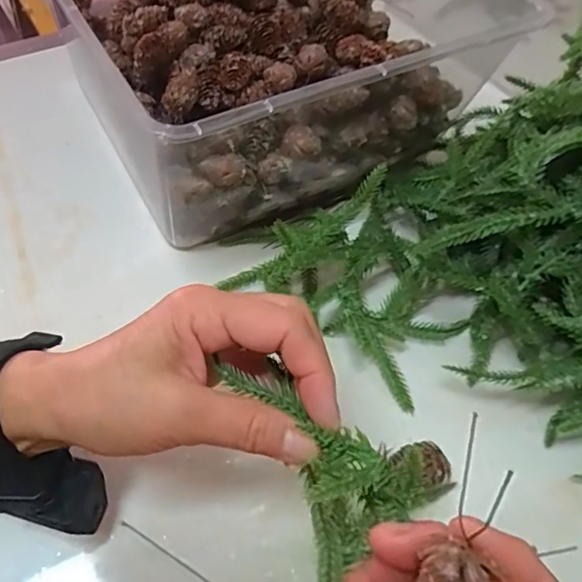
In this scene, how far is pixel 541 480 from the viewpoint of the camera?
1.195 ft

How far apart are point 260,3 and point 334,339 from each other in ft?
0.901

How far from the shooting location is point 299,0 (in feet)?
1.436

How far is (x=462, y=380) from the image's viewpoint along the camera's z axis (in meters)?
0.388

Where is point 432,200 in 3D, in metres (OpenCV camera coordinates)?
(0.092, -0.066, 0.396)

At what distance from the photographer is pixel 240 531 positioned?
31.0cm

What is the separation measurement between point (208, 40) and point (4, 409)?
0.303 m

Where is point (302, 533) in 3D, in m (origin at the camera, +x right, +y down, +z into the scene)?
(0.000, 0.129, 0.314)

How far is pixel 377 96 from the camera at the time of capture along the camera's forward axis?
0.393 metres

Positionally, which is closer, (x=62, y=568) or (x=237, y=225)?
(x=62, y=568)

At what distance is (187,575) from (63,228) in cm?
25.5

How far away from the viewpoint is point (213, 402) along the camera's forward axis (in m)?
0.216

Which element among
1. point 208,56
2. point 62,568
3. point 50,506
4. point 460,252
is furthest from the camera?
point 460,252

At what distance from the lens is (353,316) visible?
0.362 m

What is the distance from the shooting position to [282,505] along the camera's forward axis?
0.320 meters

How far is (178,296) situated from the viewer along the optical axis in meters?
0.228

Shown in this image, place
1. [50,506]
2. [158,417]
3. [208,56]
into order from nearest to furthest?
[158,417]
[50,506]
[208,56]

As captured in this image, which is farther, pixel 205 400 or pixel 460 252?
pixel 460 252

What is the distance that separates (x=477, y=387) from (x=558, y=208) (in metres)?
0.123

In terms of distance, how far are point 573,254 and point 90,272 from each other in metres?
0.329

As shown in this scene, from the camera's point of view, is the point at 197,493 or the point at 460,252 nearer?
the point at 197,493

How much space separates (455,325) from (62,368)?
0.277 meters

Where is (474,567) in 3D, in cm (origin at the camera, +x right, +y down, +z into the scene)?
(4.8, 7.8, 18.3)
